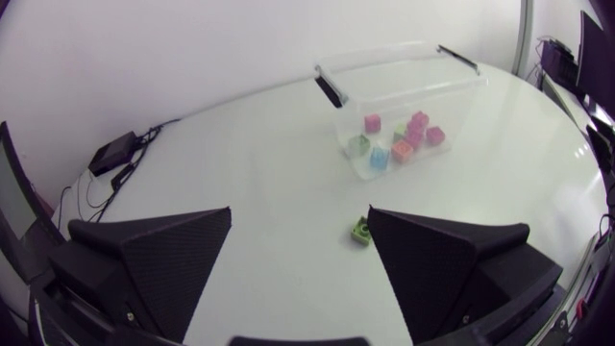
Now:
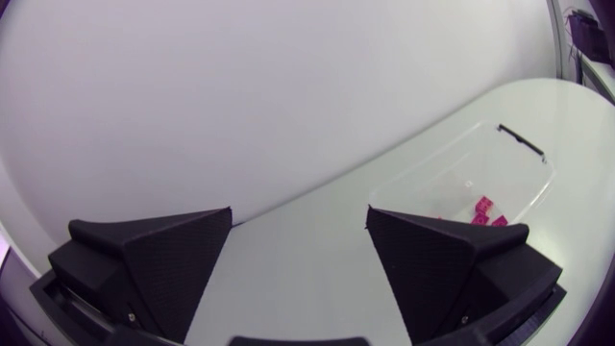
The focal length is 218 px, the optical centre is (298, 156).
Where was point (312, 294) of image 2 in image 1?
[242, 170]
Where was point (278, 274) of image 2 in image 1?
[209, 155]
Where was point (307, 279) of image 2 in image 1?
[238, 158]
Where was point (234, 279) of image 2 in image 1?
[164, 164]
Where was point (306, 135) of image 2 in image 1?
[264, 37]
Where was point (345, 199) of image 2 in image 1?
[286, 100]
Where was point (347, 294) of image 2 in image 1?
[278, 170]
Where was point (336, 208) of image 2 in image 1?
[277, 105]
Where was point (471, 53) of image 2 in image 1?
[430, 21]
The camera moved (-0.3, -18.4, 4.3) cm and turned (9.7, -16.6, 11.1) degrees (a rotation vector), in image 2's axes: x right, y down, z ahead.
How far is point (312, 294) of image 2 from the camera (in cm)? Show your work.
In image 1: (242, 170)
Lens distortion: too large to triangulate
Depth by eye ~ 40.6 cm
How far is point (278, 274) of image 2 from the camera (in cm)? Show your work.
In image 1: (209, 155)
Lens distortion: too large to triangulate
Depth by eye ~ 49.6 cm
